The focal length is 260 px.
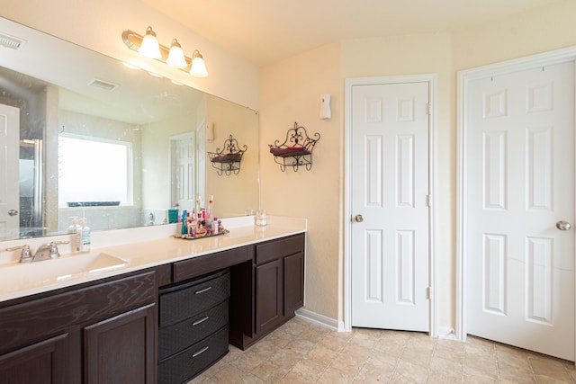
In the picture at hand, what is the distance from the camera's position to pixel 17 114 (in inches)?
52.2

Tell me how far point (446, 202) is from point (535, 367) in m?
1.21

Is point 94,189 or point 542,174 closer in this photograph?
point 94,189

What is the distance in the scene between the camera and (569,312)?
1.82 metres

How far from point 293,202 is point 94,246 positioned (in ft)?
5.12

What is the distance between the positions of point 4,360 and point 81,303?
250 mm

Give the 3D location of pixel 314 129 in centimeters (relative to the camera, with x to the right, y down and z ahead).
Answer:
(24, -57, 241)

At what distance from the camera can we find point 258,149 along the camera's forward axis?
2768mm

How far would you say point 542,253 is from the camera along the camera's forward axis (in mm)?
1900

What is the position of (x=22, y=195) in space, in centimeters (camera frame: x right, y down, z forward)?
(-135, 2, 135)

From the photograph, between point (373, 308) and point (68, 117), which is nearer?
point (68, 117)

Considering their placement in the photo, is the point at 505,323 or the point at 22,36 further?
the point at 505,323

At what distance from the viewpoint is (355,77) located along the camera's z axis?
2256 millimetres

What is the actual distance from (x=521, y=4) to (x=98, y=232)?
313 cm

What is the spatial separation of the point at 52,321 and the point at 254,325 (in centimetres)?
120

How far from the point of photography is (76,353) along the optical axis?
1082 millimetres

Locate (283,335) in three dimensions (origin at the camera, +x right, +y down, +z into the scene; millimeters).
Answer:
(-33, 1183, 2176)

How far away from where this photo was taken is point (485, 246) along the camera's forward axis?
209 cm

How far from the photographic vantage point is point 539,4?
1.81 metres

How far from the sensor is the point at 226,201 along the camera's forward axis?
7.91ft

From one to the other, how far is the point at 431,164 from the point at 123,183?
2278 mm
